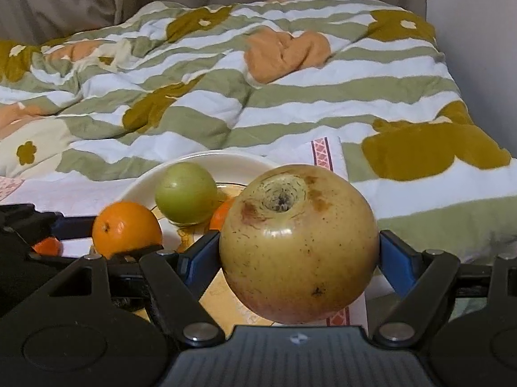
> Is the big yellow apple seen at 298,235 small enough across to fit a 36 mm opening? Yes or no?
no
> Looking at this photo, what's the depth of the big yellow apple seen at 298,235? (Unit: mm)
Looks like 107 mm.
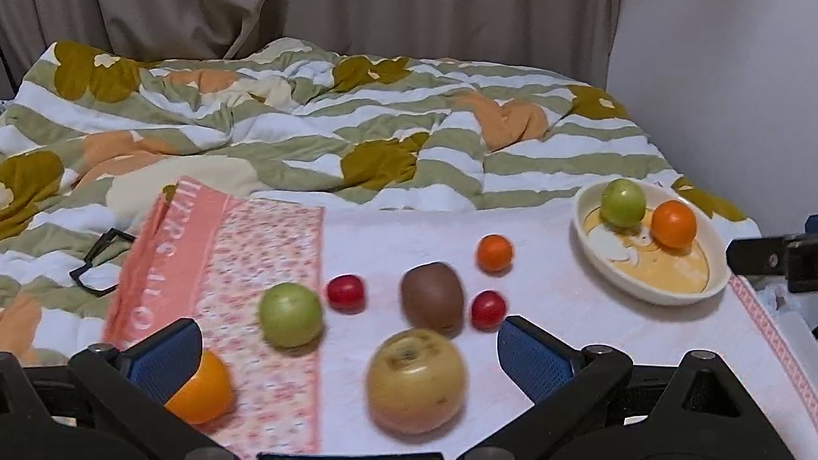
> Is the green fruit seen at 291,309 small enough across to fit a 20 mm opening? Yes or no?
no
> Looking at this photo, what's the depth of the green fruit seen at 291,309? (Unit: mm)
Looks like 358 mm.
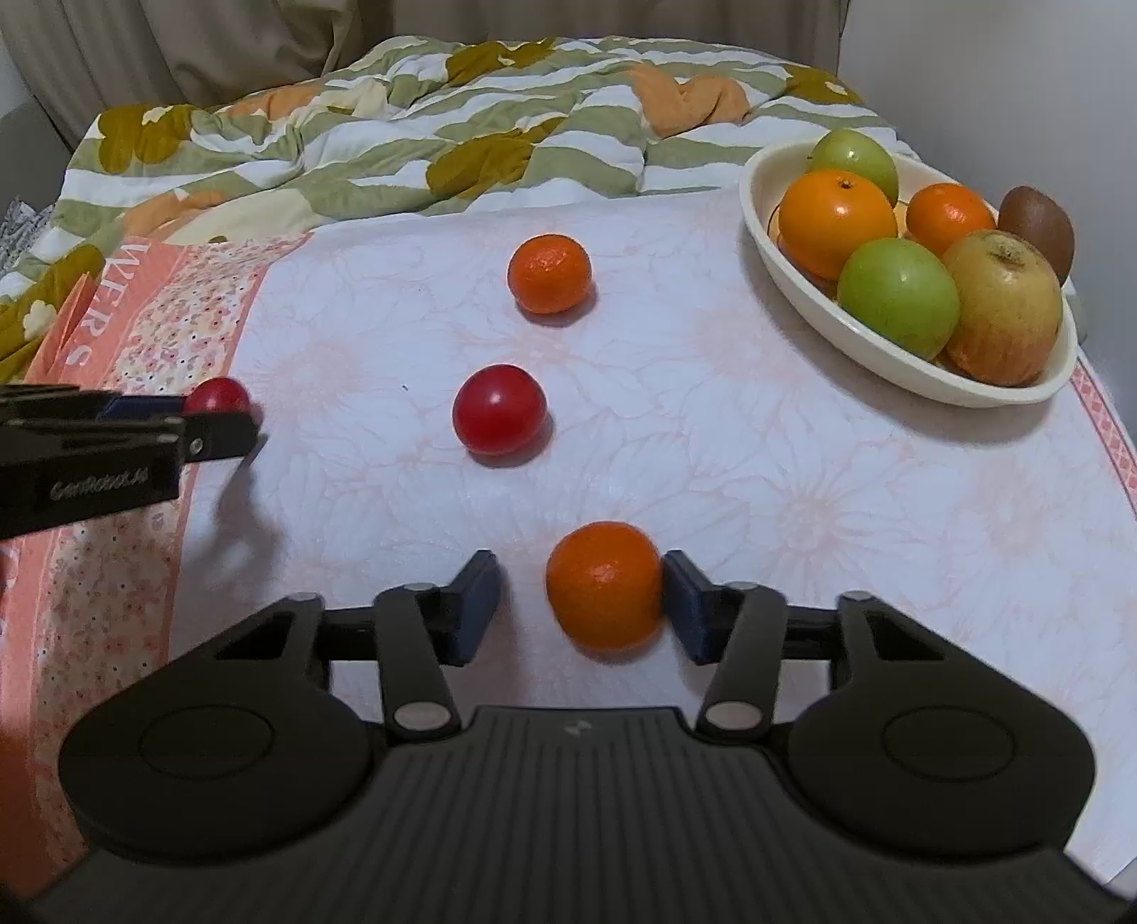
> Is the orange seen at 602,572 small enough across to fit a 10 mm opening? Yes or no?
no
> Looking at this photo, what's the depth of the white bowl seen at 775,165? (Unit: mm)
Looks like 248 mm.
